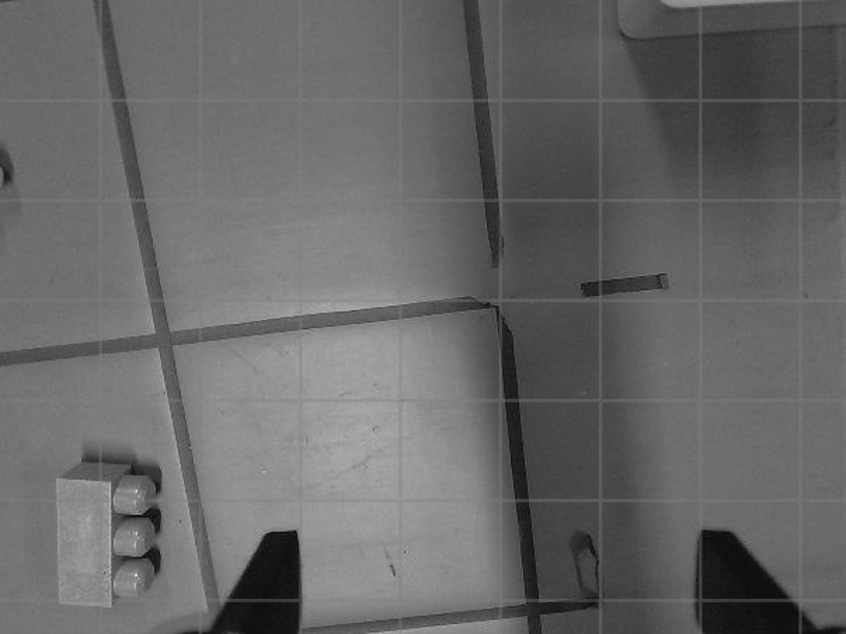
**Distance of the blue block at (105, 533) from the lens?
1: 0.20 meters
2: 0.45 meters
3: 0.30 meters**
2

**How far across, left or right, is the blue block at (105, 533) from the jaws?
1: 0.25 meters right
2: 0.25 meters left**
2

